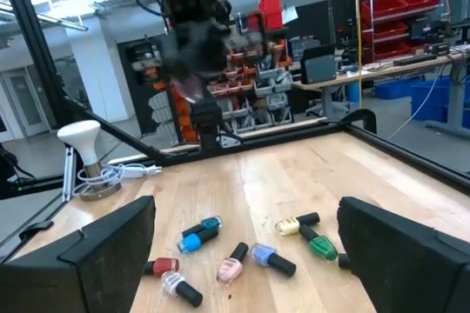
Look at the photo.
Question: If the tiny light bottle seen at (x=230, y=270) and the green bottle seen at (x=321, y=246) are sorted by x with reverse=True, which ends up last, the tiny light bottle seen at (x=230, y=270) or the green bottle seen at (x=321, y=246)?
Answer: the tiny light bottle

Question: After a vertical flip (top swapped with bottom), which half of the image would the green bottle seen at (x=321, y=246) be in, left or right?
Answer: right

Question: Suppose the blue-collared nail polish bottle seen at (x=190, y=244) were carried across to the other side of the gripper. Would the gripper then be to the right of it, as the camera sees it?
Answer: no

